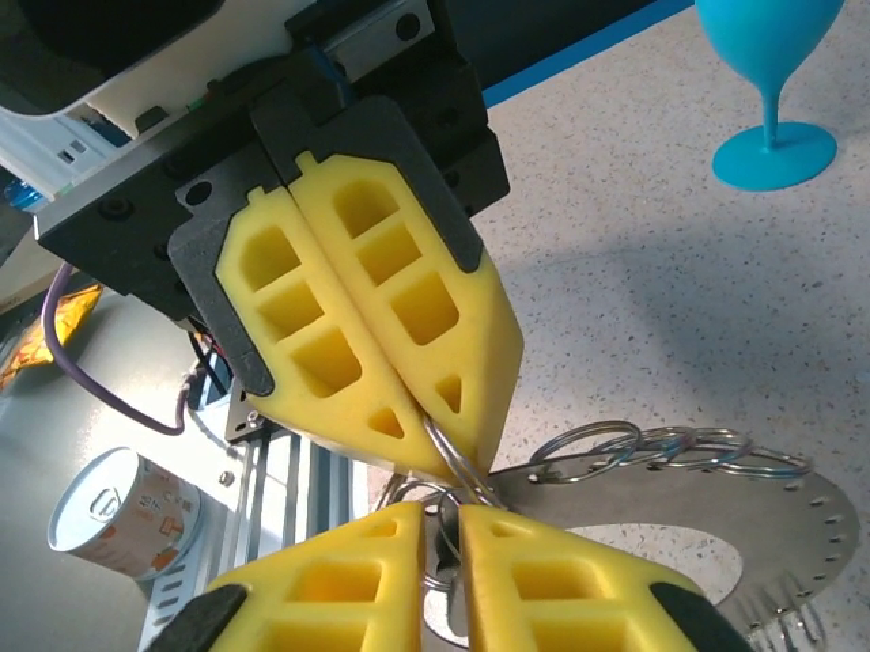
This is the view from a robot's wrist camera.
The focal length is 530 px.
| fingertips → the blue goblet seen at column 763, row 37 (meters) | 0.334 |
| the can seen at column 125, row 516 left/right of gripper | left |
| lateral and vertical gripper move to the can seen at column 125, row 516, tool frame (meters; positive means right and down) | (-0.204, 0.187) |
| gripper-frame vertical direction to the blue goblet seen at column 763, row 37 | up |
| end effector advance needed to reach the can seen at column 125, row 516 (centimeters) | 18.4 |
